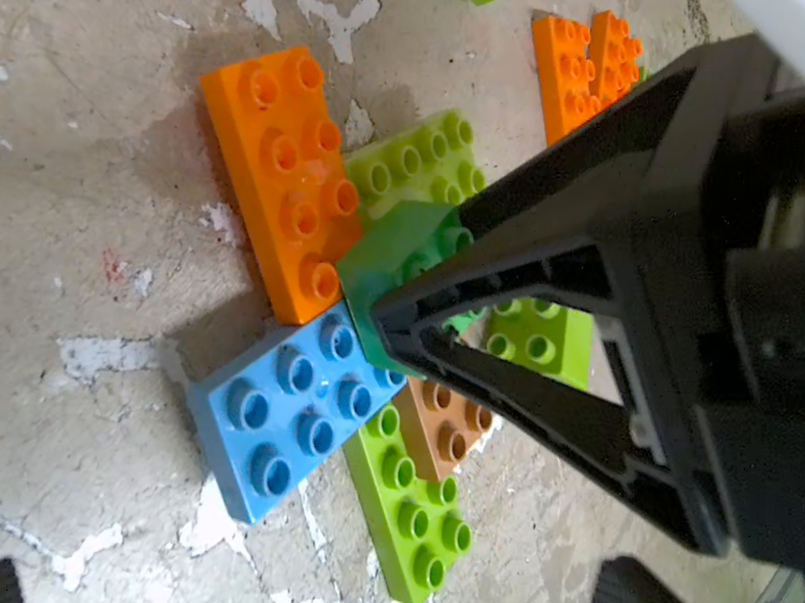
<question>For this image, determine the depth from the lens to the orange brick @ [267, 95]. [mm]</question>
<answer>175mm</answer>
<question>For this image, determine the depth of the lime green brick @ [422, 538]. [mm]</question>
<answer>205mm</answer>
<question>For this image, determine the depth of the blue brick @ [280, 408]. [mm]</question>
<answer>166mm</answer>
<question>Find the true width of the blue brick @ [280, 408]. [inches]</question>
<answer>1.3in</answer>
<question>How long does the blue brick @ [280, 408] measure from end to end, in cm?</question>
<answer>4.7cm</answer>
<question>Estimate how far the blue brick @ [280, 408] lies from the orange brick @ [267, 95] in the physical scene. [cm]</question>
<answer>7.3cm</answer>
